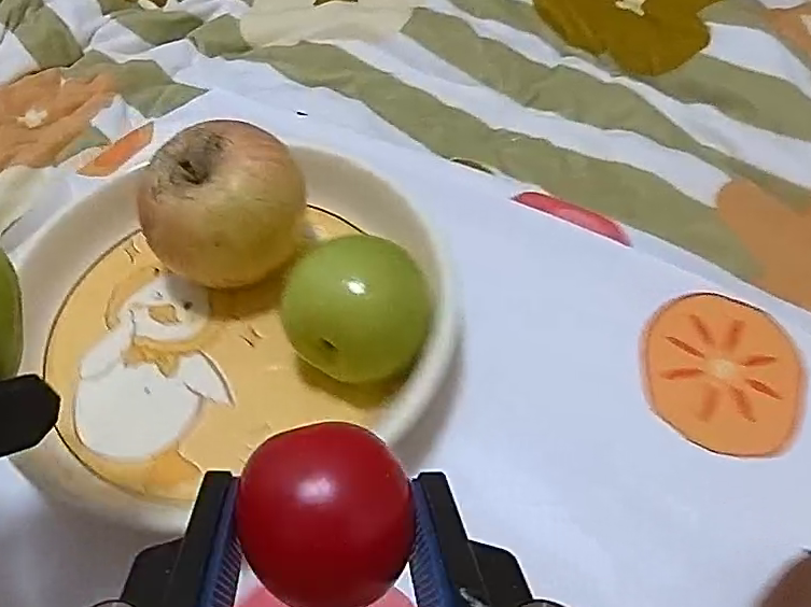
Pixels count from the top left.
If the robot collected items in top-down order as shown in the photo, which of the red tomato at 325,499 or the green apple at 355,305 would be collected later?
the red tomato
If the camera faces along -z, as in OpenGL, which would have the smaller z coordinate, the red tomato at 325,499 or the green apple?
the green apple
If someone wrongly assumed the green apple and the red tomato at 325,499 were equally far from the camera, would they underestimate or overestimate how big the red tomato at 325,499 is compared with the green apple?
overestimate
